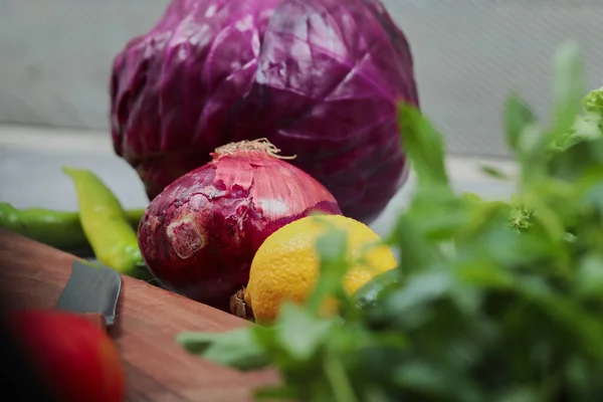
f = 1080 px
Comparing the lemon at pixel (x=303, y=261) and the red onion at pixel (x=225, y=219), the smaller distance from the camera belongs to the lemon.
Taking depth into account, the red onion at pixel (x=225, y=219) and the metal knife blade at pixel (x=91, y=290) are 7 centimeters apart.
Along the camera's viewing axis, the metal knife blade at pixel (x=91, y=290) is 50 centimeters out.
